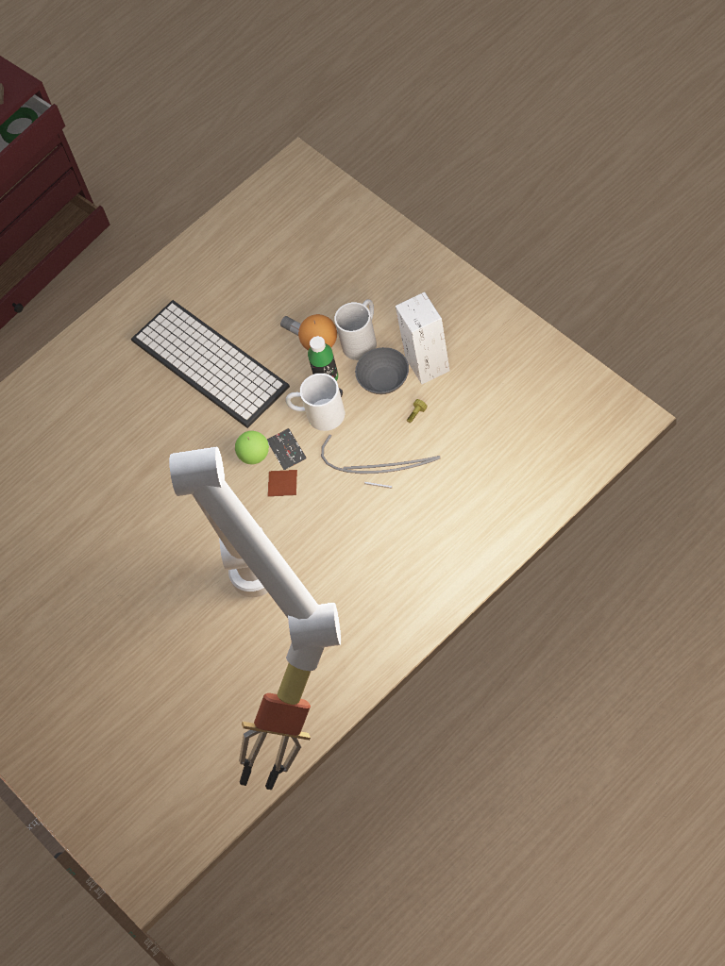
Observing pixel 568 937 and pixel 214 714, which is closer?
pixel 214 714

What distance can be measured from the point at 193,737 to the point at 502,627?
1.131m

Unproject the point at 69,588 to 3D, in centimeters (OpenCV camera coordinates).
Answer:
(-59.0, 21.2, 343.3)

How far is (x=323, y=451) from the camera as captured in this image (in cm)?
350.5

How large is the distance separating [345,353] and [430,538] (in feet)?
1.564

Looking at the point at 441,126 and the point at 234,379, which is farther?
the point at 441,126

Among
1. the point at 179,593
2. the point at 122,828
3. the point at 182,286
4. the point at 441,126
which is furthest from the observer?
the point at 441,126

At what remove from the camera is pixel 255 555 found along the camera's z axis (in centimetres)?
286.2

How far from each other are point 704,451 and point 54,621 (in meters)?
1.774

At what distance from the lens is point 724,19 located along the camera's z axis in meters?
4.998

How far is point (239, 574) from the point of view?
3346mm

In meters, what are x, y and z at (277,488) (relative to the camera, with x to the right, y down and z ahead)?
(-0.174, 0.011, 3.481)

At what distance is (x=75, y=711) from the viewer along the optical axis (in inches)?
129.88

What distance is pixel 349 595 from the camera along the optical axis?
3.343 m

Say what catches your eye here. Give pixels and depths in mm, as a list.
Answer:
- battery (290, 324): 3647 mm

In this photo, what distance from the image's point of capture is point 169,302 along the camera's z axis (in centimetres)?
374.9

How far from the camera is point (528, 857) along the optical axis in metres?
3.867

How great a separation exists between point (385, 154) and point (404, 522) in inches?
71.93
